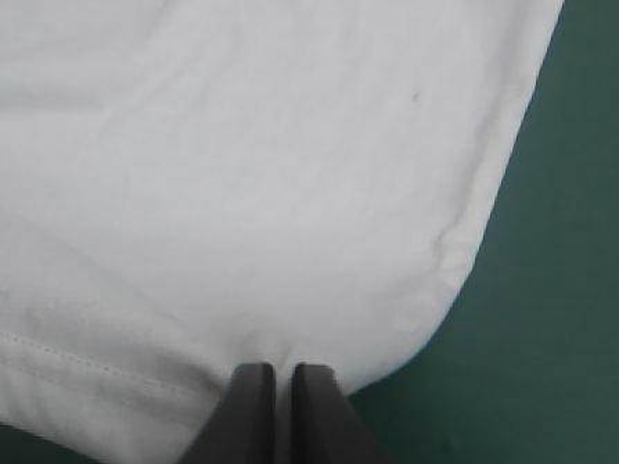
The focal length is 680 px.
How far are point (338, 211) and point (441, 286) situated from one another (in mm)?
45

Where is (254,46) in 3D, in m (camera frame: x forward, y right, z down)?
(0.276, -0.022, -0.075)

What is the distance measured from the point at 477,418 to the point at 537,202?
0.083m

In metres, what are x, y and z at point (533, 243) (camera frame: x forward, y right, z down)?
(0.259, 0.083, 0.004)

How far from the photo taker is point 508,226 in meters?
0.261

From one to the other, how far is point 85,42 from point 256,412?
214mm

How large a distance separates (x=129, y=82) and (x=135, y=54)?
0.012m

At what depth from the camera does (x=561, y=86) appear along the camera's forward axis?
0.901 ft

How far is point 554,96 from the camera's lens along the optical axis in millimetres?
274

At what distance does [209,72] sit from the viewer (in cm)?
27.0

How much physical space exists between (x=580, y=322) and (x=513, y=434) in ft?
0.153

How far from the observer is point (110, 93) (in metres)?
0.261

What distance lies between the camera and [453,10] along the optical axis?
28.5 cm

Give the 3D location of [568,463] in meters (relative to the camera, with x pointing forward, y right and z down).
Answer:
(0.238, 0.087, 0.078)

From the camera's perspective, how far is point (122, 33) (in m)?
0.271

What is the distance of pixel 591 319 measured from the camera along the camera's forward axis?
25.0 centimetres

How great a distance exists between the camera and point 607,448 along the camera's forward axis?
23.8 cm

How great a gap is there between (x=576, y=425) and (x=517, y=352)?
0.099 feet
